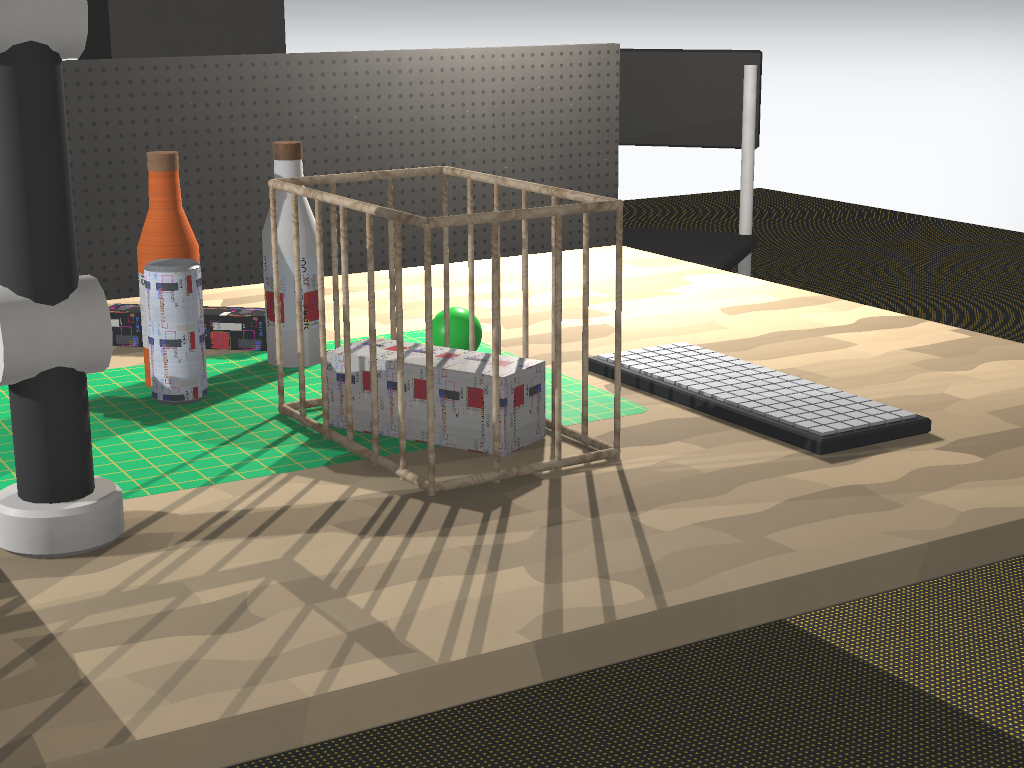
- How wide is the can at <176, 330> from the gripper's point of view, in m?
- Around 0.05 m
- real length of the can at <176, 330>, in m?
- Around 0.14 m
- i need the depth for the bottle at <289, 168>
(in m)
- Around 1.62 m
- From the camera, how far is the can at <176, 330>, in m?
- Around 1.49 m
